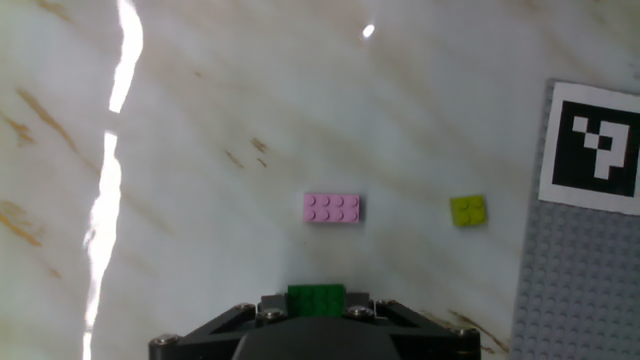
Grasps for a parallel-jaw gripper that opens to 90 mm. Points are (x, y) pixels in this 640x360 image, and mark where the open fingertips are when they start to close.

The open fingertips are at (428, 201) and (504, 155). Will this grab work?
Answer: No

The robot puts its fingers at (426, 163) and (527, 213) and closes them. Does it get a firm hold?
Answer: No

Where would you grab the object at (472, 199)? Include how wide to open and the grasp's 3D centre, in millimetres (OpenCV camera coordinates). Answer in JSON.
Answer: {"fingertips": [[432, 211], [499, 207]], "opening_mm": 39, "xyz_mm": [84, 20, 265]}

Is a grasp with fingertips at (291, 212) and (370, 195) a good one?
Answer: Yes

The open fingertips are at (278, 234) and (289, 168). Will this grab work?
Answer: No

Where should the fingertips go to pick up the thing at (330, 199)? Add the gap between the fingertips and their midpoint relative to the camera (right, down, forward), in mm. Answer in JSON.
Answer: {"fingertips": [[331, 238], [332, 176]], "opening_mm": 36, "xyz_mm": [5, 18, 263]}

